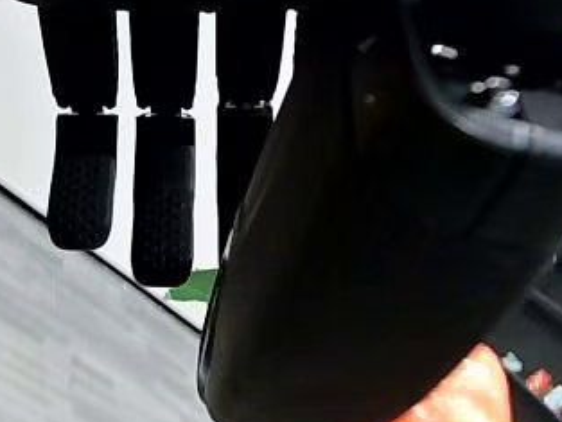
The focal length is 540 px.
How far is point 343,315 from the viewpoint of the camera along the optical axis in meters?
0.070

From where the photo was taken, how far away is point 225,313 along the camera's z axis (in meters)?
0.085

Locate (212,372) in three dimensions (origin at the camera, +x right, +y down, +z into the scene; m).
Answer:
(-0.012, 0.027, 0.093)

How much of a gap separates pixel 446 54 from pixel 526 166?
1.3 cm

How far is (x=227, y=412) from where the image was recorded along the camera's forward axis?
0.093 m

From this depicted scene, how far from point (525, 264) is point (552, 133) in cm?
1.7

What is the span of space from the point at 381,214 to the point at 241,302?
2.8cm

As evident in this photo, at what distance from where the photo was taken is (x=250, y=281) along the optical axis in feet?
0.250

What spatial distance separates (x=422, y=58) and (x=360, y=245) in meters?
0.021

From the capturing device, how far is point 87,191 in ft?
0.484

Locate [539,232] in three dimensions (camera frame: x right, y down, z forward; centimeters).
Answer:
(2.6, 0.2, 6.2)

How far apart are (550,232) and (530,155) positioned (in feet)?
0.038

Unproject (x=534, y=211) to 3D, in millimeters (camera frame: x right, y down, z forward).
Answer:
(25, 0, 59)

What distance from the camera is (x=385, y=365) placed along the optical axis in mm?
76

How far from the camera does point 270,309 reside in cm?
7.5

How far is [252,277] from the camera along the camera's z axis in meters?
0.076

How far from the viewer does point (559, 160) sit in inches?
2.17
